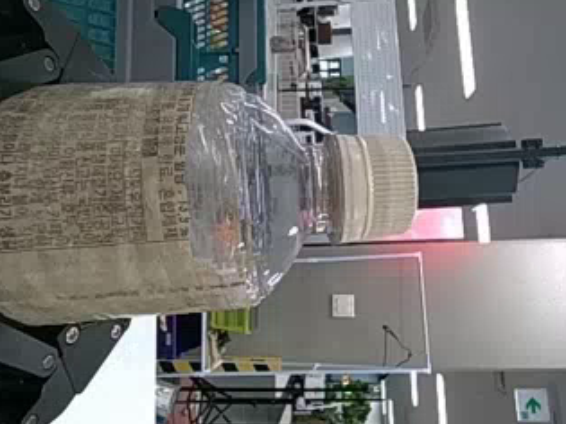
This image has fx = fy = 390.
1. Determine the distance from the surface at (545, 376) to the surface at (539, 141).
7.5 feet
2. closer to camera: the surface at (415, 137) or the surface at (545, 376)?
The surface at (415, 137)
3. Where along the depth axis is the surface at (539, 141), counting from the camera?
4.8 feet
